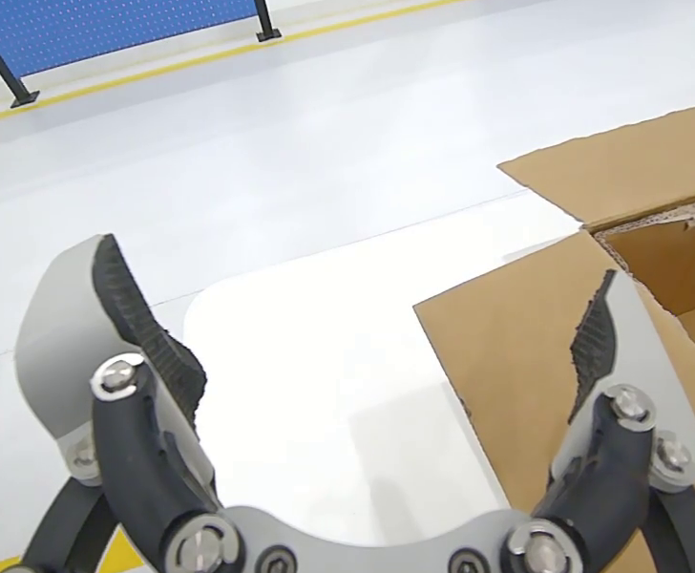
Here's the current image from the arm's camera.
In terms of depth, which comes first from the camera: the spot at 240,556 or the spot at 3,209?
the spot at 240,556
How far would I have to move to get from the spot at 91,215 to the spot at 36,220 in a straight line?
0.23 meters
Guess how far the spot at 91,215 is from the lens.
1.70 meters
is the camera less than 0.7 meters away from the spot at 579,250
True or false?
true
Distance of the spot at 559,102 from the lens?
1.78 meters
